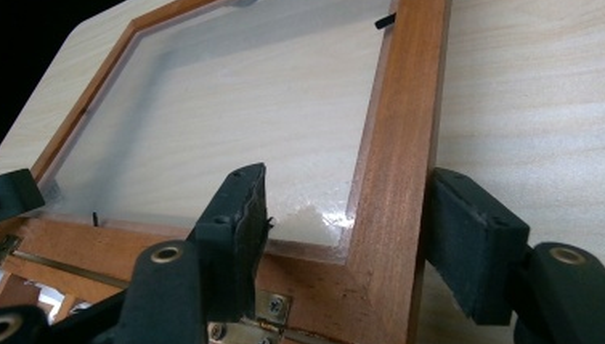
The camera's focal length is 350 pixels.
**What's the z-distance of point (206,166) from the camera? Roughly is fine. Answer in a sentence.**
I'd say 210 millimetres.

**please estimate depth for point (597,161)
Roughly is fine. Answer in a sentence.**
The camera is 109 millimetres from point (597,161).

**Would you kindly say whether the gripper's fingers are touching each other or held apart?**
The gripper's fingers are held apart.

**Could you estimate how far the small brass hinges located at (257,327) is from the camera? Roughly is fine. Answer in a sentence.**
It's 79 millimetres away.

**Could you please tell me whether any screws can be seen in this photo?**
Yes, there are.

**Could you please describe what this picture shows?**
A dark gripper has its fingers on either side of the edge of a brown wooden frame with a clear panel and brass-coloured hinges, over a pale wood-grain surface.

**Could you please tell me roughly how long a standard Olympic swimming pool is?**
A standard Olympic swimming pool is 50 metres long.

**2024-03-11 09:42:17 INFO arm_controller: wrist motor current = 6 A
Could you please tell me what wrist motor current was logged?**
The logged wrist motor current was 6 A.

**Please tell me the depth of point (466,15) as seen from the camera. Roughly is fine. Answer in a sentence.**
It's roughly 160 millimetres from the lens.

